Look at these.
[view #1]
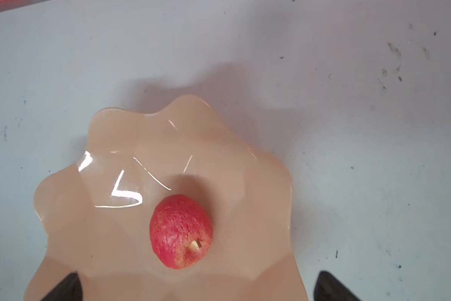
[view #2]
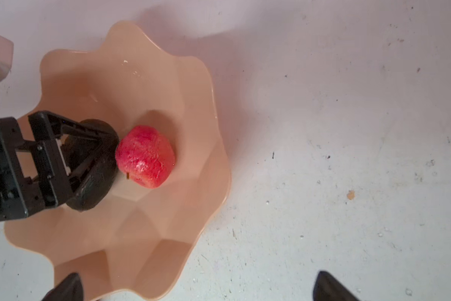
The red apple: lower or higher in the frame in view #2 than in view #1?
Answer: higher
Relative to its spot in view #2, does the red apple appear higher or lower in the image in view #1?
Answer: lower
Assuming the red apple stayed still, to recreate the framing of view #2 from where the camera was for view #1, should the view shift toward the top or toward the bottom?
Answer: toward the bottom
